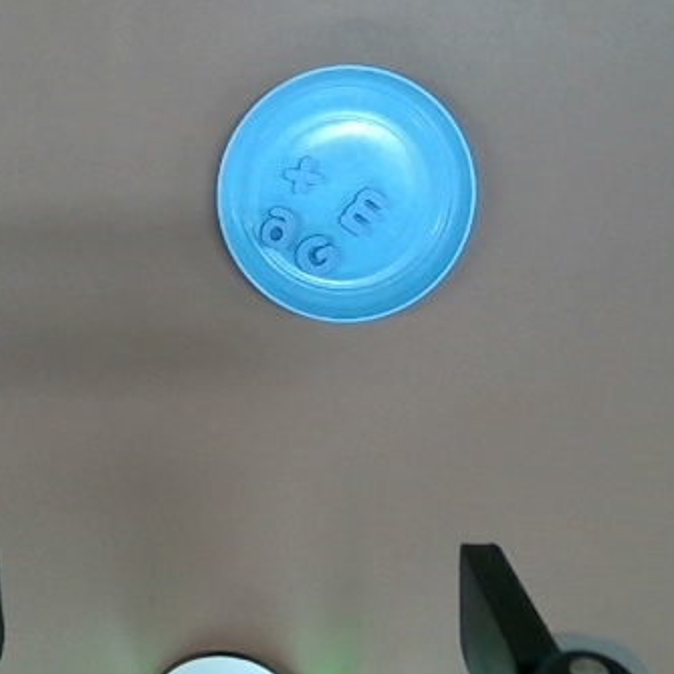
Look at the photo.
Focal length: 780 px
Compared to 13 centimetres, is the blue plate wider?
A) No
B) Yes
B) Yes
